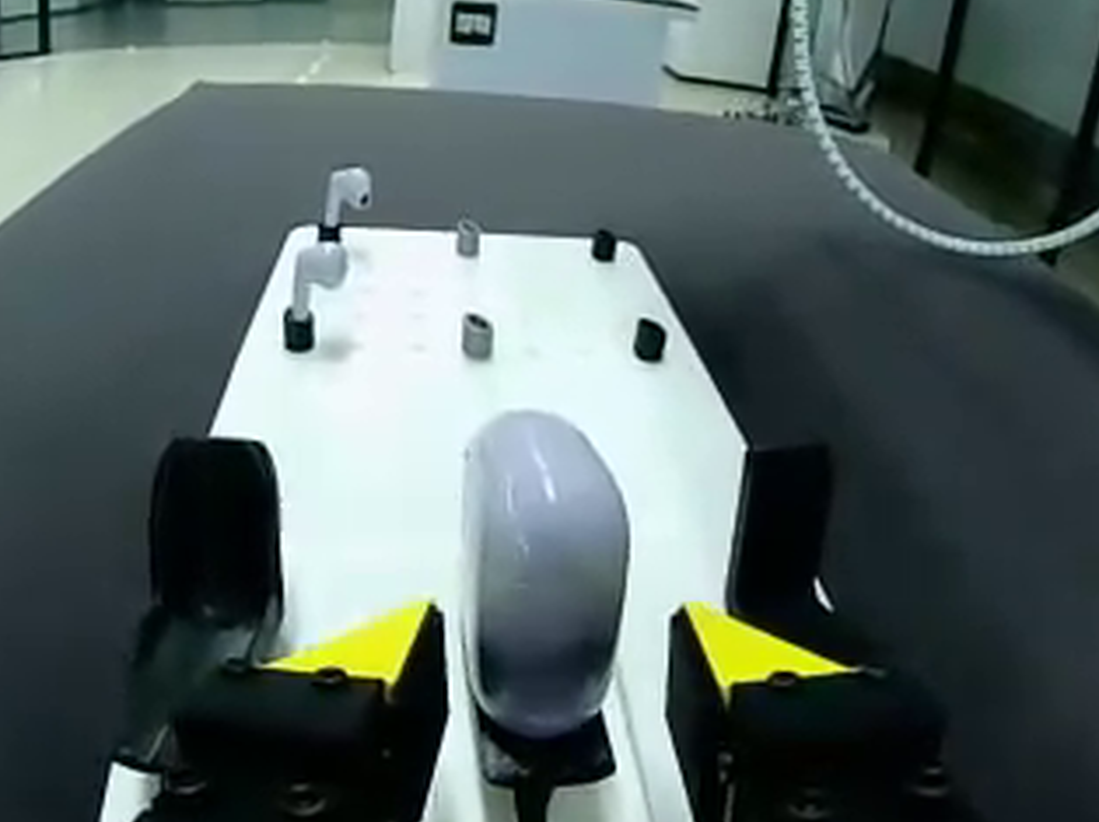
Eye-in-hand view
### Where in the image do you see a grey earbud case, and how far from the camera (in millimeters)?
547,571, 93 mm

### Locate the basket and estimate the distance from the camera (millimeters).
I can't see the basket here.

